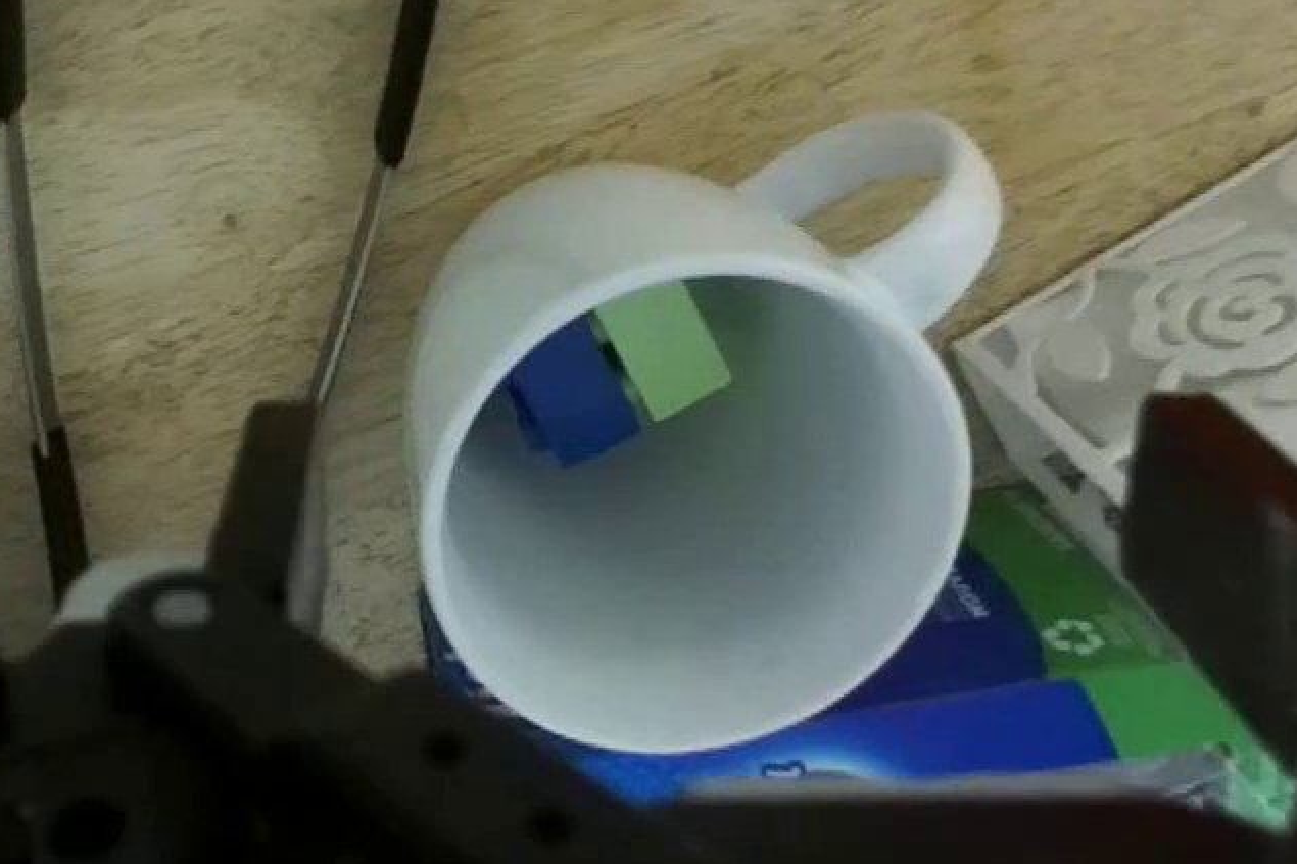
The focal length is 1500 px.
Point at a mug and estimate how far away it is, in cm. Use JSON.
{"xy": [685, 583], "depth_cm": 30.1}
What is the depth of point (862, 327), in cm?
25.7
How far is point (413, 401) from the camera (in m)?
0.276
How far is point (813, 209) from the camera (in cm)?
32.7
